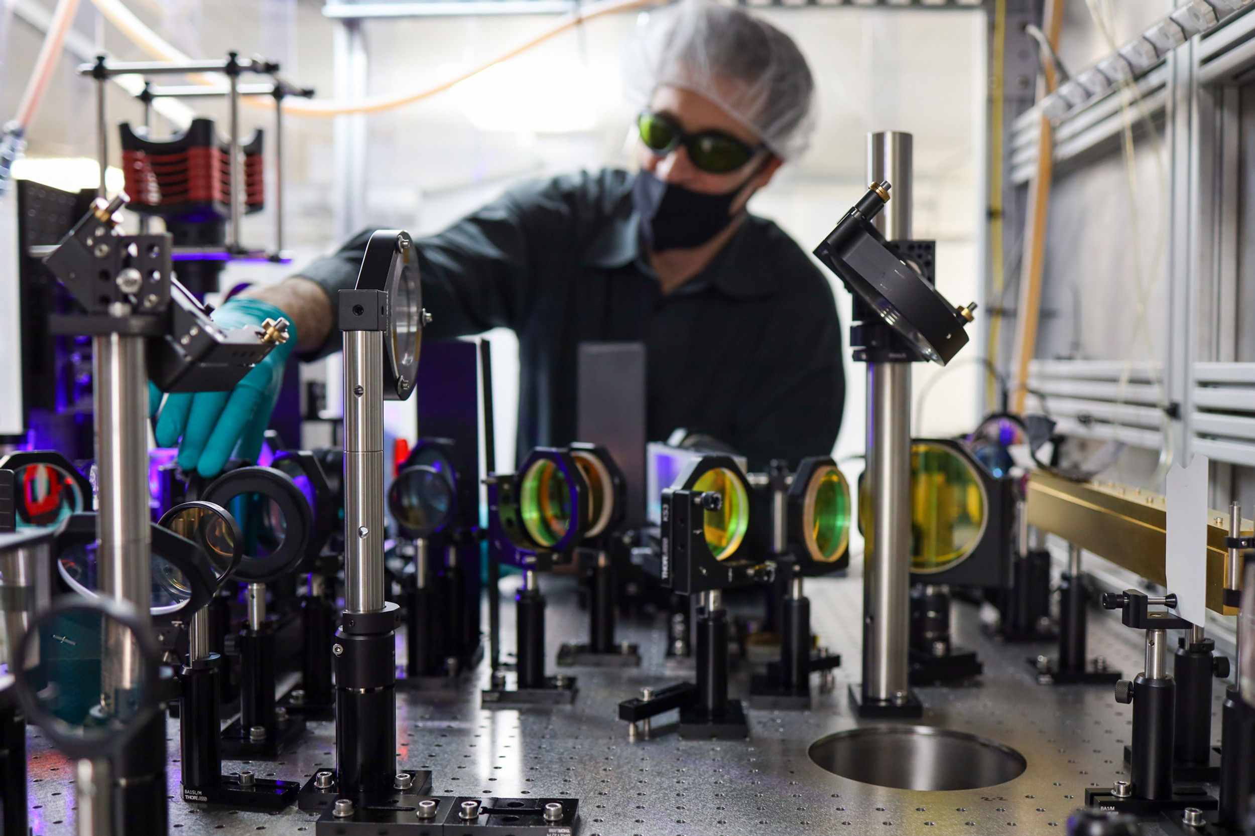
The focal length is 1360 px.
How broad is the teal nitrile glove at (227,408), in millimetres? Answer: Around 87 mm, I'd say.
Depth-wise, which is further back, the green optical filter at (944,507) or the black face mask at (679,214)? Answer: The black face mask, by depth.
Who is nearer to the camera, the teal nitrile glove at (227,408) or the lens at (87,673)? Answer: The lens is closer to the camera.
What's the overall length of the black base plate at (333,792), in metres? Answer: Maybe 0.082 m.
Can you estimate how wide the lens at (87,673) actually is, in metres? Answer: About 0.054 m, judging by the image.
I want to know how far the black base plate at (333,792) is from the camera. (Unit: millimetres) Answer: Depth: 830 mm.
